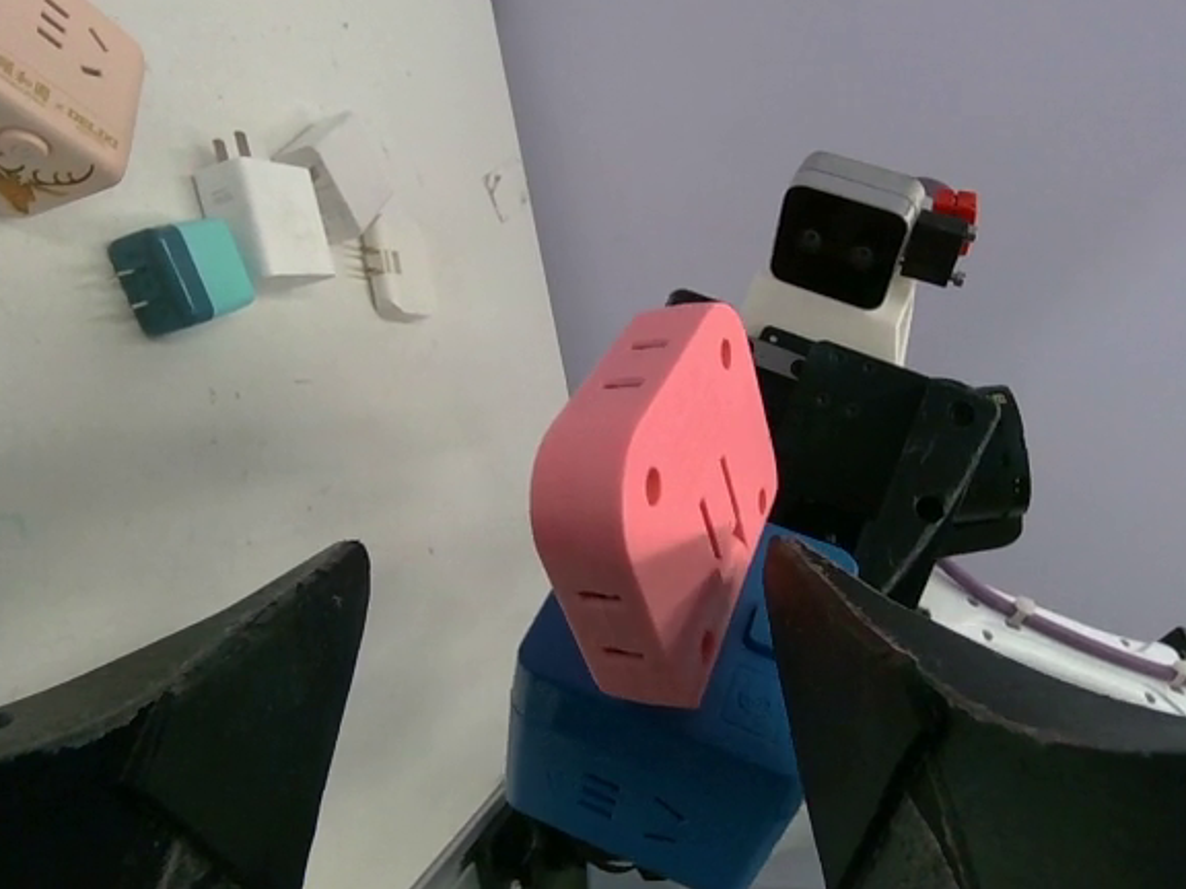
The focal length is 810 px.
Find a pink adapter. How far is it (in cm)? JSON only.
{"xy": [655, 472], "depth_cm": 12.7}
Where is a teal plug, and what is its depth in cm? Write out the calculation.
Pixel: (180, 272)
Edges: (126, 295), (237, 250)
Size in the image = sqrt((237 - 126)**2 + (295 - 250)**2) = 120 px
Actual size ~ 4.8 cm
Distance from the camera = focal length * actual size / size in the image = 810 * 4.8 / 120 = 32.4 cm
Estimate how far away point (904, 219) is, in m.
0.249
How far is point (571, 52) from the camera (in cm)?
83.9
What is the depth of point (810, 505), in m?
0.267
